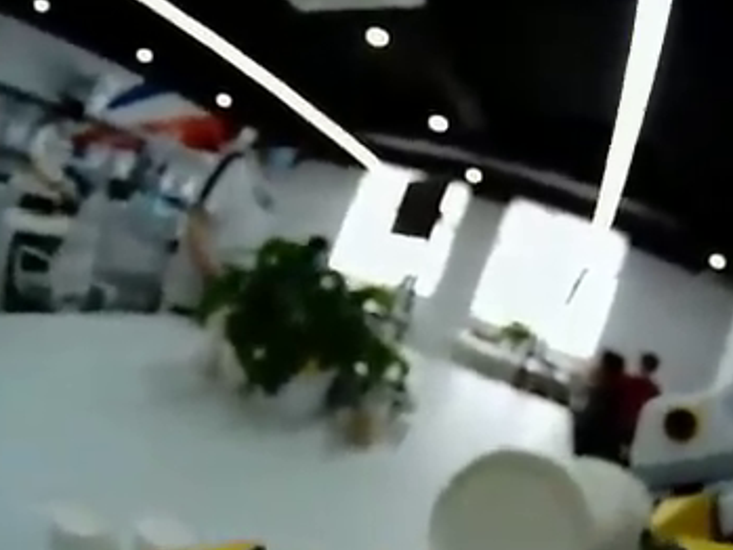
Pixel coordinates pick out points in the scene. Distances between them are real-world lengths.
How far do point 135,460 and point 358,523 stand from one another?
30.0 centimetres

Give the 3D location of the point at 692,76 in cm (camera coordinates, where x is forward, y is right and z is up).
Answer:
(208.5, 192.0, 139.1)

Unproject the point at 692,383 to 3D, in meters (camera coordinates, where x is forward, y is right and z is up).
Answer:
(3.891, 3.572, -1.082)

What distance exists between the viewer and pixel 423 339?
5186 mm

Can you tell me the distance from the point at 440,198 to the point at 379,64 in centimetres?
227.8

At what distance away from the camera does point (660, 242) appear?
4395mm

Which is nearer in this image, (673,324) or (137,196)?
(137,196)

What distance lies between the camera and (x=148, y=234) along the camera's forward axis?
95.57 inches

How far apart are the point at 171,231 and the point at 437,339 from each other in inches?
132.94

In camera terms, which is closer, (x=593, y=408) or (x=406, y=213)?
(x=406, y=213)

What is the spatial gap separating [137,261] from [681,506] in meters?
2.591

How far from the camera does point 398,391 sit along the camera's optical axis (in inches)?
32.26

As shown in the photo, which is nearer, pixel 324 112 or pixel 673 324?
pixel 673 324

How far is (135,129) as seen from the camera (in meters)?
4.542

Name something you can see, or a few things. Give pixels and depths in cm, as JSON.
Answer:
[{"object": "potted green plant", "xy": [305, 326], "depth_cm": 69.1}, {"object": "white paper cup", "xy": [524, 532], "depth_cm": 9.9}]

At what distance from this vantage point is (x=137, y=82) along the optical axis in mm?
4440

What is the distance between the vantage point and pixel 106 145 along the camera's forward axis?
13.883ft

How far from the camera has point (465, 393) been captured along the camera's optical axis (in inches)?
57.15
